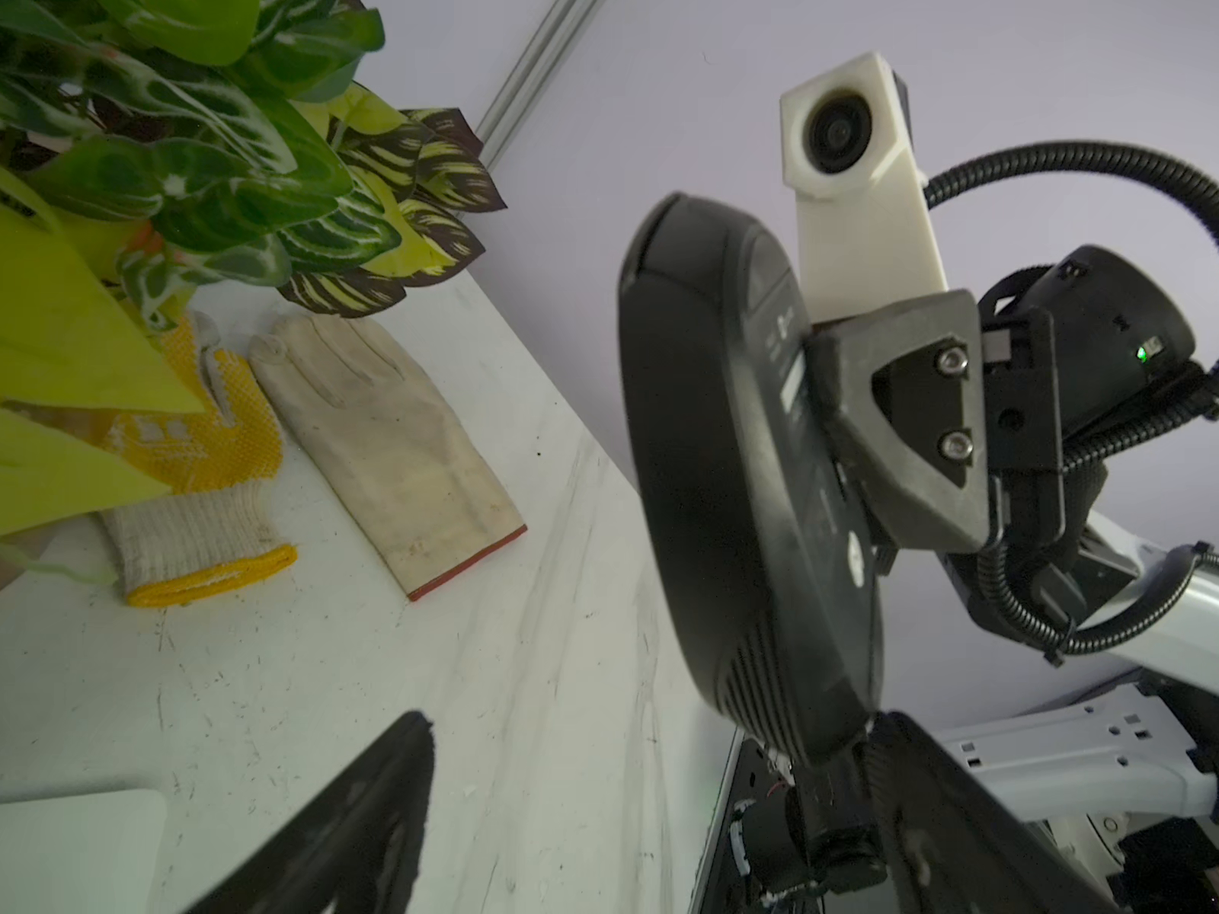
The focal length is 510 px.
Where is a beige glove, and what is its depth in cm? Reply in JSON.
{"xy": [371, 420], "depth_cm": 41.3}
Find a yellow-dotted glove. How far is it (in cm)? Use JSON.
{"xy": [198, 541], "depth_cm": 28.5}
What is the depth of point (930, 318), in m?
0.12
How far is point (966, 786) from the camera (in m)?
0.07
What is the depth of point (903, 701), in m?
0.73
